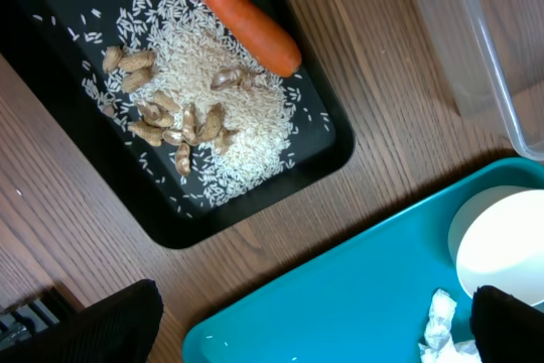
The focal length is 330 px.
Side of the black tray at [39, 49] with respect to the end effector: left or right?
left

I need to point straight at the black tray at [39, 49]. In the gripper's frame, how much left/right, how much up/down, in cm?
20.9cm to the left / 5.4cm up

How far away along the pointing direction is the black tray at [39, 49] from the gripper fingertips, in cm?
19.2cm

